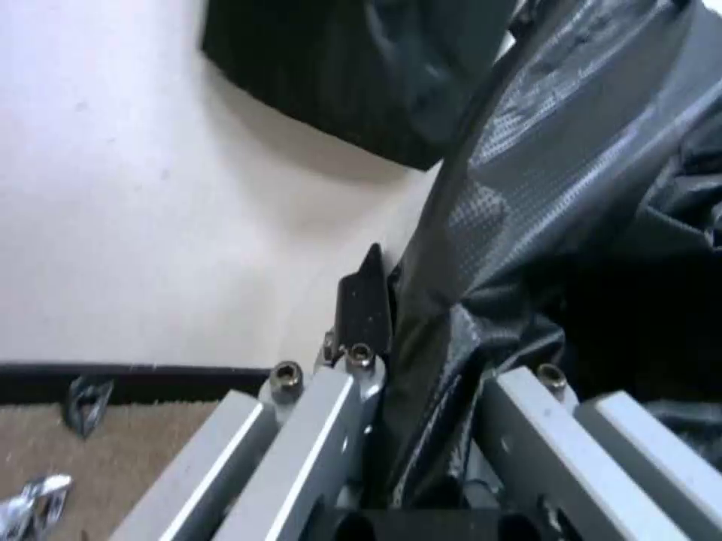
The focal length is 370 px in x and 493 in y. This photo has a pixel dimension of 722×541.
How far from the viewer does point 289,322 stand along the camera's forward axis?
57.5 centimetres

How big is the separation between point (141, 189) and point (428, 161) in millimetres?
325

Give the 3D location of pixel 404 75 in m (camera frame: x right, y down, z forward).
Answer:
(0.045, -0.152, 0.374)

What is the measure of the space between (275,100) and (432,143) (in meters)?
0.182

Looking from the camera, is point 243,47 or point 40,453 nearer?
point 243,47

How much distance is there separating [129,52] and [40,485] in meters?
0.395

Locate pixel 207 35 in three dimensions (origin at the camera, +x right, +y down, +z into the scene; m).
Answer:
(-0.142, -0.165, 0.338)

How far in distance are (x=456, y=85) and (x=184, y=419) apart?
524mm

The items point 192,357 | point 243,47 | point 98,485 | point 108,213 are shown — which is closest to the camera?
point 243,47

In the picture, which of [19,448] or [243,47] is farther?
[19,448]

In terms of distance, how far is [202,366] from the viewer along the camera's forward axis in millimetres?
567

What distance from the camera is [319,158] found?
45.2 centimetres

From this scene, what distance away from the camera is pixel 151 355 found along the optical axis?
0.522 metres

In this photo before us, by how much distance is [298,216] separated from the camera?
48.4 cm

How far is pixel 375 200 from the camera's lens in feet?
1.671

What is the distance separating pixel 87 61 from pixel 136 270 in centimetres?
18.6

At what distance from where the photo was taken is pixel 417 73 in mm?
378

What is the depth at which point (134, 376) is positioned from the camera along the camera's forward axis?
52.6cm

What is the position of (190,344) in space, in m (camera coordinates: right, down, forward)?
(-0.248, 0.079, 0.536)

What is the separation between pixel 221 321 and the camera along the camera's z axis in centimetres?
53.1

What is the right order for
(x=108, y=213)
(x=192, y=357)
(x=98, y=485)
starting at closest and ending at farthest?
(x=108, y=213) < (x=98, y=485) < (x=192, y=357)

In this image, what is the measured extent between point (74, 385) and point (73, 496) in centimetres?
10.8

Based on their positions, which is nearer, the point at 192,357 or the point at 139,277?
the point at 139,277
